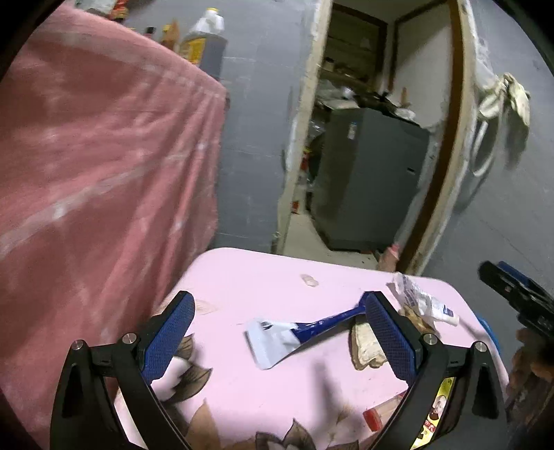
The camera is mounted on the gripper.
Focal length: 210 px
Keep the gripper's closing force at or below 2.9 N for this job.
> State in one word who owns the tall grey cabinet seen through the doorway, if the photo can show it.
Unknown
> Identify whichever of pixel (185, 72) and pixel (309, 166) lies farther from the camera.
pixel (309, 166)
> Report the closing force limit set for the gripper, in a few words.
2.9 N at most
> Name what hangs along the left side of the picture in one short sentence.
It is a wrinkled pink sheet or curtain.
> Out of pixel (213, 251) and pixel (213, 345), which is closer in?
pixel (213, 345)
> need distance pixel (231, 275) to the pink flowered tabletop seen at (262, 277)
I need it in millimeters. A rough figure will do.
38
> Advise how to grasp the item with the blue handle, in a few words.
Grip it gently around the handle.
